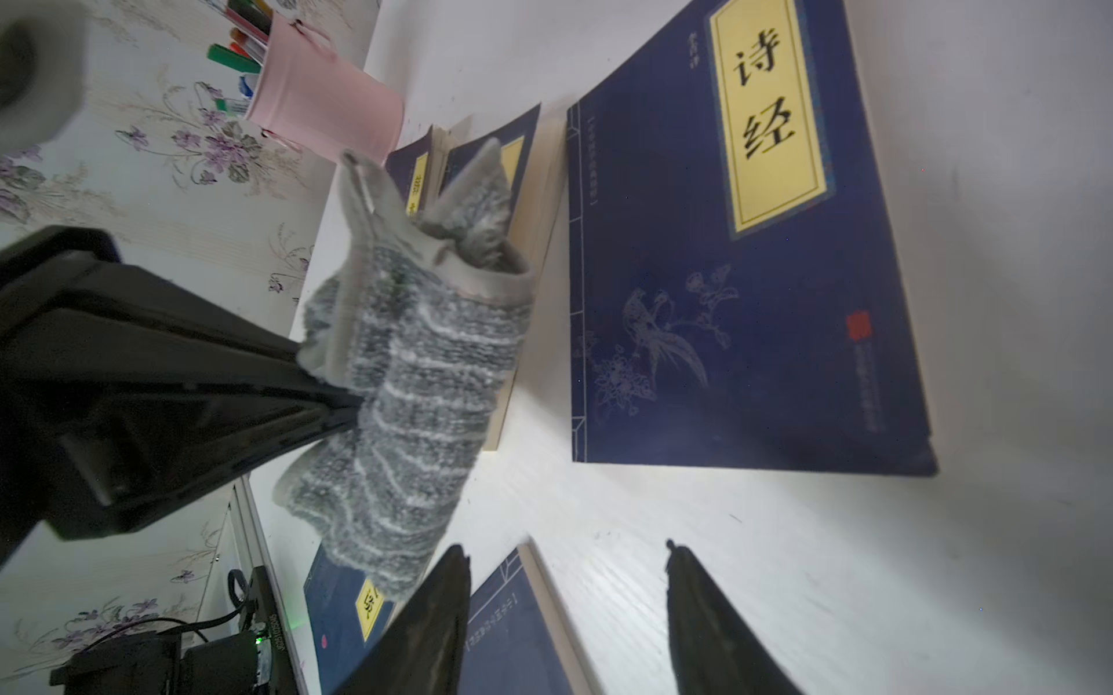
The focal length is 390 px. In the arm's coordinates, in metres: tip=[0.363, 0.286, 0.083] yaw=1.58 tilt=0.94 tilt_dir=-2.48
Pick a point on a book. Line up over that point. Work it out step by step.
Book: pixel (723, 302)
Going straight down, the gripper lands at: (684, 522)
Offset right in the image ≈ 0.027 m
Offset up in the image ≈ 0.075 m
Image right, in the arm's axes = (cos(yaw), sin(yaw)) = (cos(1.58), sin(1.58)) = (-0.009, 1.000)
Image up, in the arm's axes = (-sin(yaw), cos(yaw)) = (-1.000, -0.009)
Move = offset right × image right + offset up × image up = 0.027 × (-0.009, 1.000) + 0.075 × (-1.000, -0.009) = (-0.075, 0.026) m
Goal = tip + move = (0.363, 0.286) + (-0.075, 0.026) = (0.288, 0.312) m
Length of the move = √((-0.075)² + 0.026²) = 0.079 m
Already lined up (within 0.02 m)? 0.079 ≥ 0.02, so no
